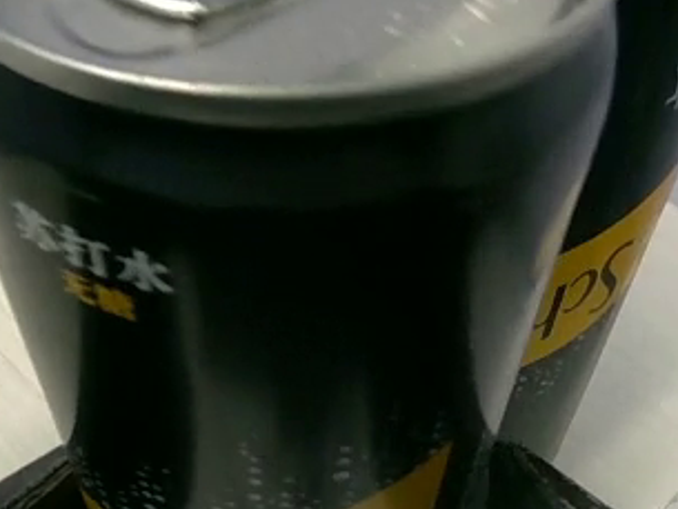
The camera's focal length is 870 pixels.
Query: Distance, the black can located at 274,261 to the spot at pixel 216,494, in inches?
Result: 1.3 in.
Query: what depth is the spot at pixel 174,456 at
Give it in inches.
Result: 3.3 in.
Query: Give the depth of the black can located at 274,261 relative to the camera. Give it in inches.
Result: 2.5 in.
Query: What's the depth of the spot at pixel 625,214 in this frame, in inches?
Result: 4.9 in.
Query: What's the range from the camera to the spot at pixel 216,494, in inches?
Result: 3.4 in.
